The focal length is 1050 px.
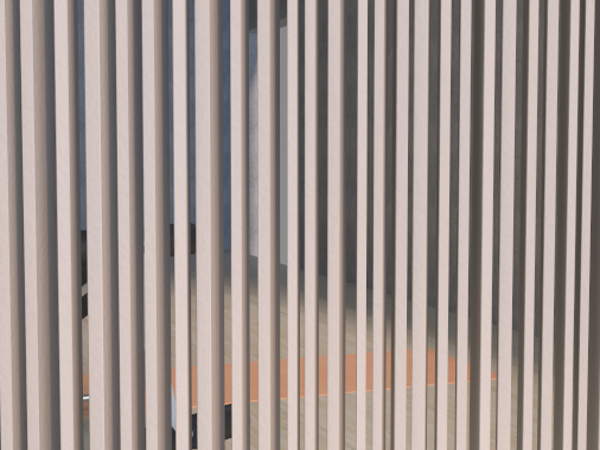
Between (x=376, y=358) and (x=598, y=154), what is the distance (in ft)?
1.31

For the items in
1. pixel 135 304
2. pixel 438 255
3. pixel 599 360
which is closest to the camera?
pixel 135 304

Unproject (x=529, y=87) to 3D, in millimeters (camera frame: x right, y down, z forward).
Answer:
(276, -166, 1252)

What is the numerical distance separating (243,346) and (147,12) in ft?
1.21

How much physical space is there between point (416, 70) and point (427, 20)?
0.19ft

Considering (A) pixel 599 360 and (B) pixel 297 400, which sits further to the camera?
(A) pixel 599 360

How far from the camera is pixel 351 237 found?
753 cm

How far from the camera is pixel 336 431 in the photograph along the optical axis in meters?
1.19

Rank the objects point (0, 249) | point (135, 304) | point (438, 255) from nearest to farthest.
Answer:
point (0, 249) < point (135, 304) < point (438, 255)

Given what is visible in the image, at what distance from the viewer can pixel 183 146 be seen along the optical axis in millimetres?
1103

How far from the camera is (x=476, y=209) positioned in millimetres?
1274

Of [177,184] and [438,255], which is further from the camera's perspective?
[438,255]

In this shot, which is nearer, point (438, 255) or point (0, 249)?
point (0, 249)

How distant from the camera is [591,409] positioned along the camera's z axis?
1359 mm

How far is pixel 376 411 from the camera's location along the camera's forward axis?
3.96ft

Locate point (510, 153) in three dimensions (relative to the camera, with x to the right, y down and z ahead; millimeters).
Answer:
(251, -86, 1246)

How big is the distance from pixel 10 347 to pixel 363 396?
39 cm

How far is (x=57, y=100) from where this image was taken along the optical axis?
1.06m

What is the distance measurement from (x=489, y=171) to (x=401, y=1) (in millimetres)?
224

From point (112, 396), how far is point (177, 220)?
0.65ft

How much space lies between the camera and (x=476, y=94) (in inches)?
50.1

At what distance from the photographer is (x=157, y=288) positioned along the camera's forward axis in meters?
1.11

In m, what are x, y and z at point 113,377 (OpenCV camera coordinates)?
(-0.20, 0.16, 1.12)
